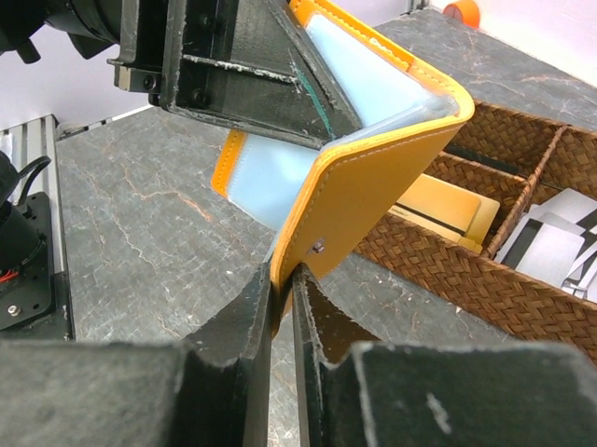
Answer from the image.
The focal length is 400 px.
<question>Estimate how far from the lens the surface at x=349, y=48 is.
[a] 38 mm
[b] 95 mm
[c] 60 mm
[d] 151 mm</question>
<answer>[d]</answer>
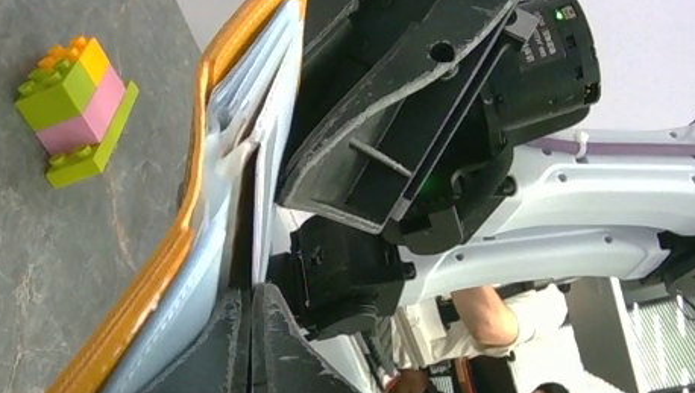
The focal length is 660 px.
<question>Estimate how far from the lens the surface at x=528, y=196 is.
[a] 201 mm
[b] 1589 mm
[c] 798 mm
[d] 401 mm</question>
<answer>[d]</answer>
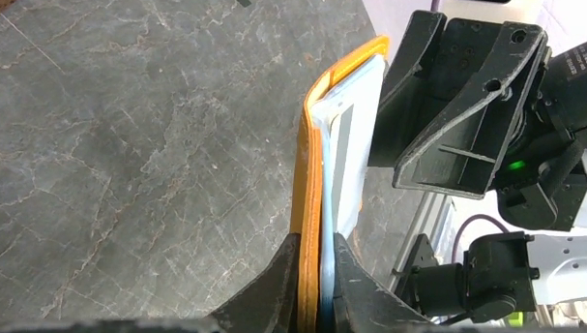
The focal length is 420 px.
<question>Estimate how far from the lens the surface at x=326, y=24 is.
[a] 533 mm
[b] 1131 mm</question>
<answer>[a]</answer>
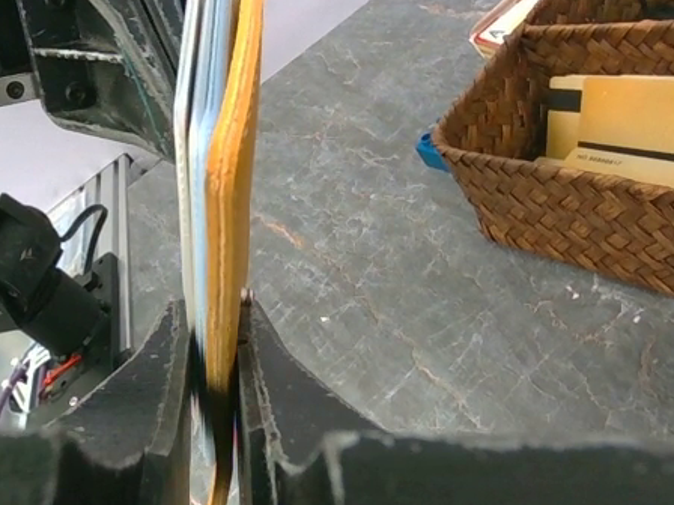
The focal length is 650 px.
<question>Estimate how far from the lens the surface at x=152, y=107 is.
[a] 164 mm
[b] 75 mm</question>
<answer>[a]</answer>
